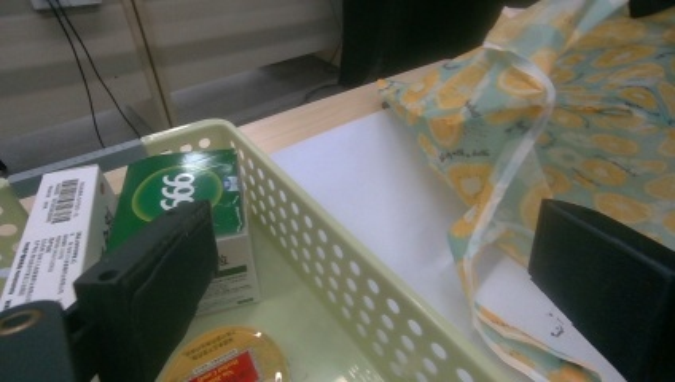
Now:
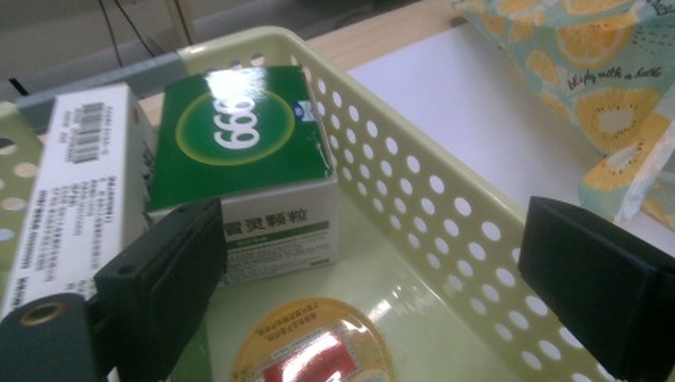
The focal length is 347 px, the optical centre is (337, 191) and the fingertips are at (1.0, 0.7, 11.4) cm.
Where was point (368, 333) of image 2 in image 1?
[272, 352]
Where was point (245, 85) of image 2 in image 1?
[189, 164]
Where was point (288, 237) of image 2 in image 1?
[215, 279]
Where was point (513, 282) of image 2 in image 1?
[373, 306]
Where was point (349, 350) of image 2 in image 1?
[255, 365]
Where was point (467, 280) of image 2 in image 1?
[351, 310]
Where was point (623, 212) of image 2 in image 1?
[468, 253]
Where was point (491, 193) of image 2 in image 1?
[351, 240]
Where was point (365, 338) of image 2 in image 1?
[269, 355]
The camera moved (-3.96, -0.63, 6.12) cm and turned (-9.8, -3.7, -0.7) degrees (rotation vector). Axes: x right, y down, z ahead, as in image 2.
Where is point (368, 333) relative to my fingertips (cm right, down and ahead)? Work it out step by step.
In image 1: (272, 352)
Lens distortion: small
Corrected for the turn = (272, 352) rotated by (9.8, 3.7, 0.7) degrees = (297, 283)
Parallax in x = 297 - 368 = -71 px
Pixels from centre = 297 - 337 = -40 px
Depth = (focal length · move right - pixels from centre · move ahead) / parallax = (347 · (-3.96) - (-40) · 6.12) / (-71) = (-1374.12 - (-244.8)) / (-71) = -1129.32 / (-71) = 15.9 cm
Right of the camera = (x - centre x) · depth / focal length = (368 - 337) · 15.9 / 347 = 1.4 cm
Down from the camera = (y - centre y) · depth / focal length = (333 - 191) · 15.9 / 347 = 6.5 cm
Offset = (right, down, depth) - fingertips = (1.4, 6.5, 15.9) - (1.0, 0.7, 11.4) = (0.4, 5.8, 4.5) cm
Between the fingers? no
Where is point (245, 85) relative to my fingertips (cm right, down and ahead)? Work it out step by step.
In image 1: (189, 164)
Lens distortion: small
Corrected for the turn = (189, 164) rotated by (9.8, 3.7, 0.7) degrees = (212, 103)
Parallax in x = 212 - 245 = -33 px
Pixels from centre = 212 - 337 = -125 px
Depth = (focal length · move right - pixels from centre · move ahead) / parallax = (347 · (-3.96) - (-125) · 6.12) / (-33) = (-1374.12 - (-765)) / (-33) = -609.12 / (-33) = 18.5 cm
Right of the camera = (x - centre x) · depth / focal length = (245 - 337) · 18.5 / 347 = -4.9 cm
Down from the camera = (y - centre y) · depth / focal length = (85 - 191) · 18.5 / 347 = -5.7 cm
Offset = (right, down, depth) - fingertips = (-4.9, -5.7, 18.5) - (1.0, 0.7, 11.4) = (-5.9, -6.4, 7.1) cm
Between the fingers? no
